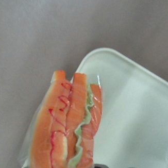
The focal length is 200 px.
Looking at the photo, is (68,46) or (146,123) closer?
(68,46)

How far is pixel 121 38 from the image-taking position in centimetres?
27.1

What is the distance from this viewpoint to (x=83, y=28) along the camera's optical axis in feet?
0.861

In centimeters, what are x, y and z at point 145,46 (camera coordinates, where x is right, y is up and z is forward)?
(8.5, 5.3, 27.8)

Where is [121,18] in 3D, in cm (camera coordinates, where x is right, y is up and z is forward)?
(4.9, 8.7, 26.5)

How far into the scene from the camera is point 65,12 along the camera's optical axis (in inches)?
10.02

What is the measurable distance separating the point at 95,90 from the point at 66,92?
0.071 feet

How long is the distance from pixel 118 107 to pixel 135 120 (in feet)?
0.120

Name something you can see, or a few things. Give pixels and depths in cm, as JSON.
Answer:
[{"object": "tray", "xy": [135, 112], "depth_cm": 29.8}, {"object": "sandwich", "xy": [65, 132], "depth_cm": 11.1}]

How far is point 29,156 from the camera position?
10.5 cm

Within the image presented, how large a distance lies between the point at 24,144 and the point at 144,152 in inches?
7.42

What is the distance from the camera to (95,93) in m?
0.141

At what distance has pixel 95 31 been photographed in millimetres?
265

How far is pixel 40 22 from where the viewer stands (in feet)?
0.833

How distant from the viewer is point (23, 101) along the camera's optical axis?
0.276 meters

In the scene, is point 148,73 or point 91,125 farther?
point 148,73

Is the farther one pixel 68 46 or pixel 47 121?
pixel 68 46

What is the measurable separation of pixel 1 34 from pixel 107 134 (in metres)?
0.205
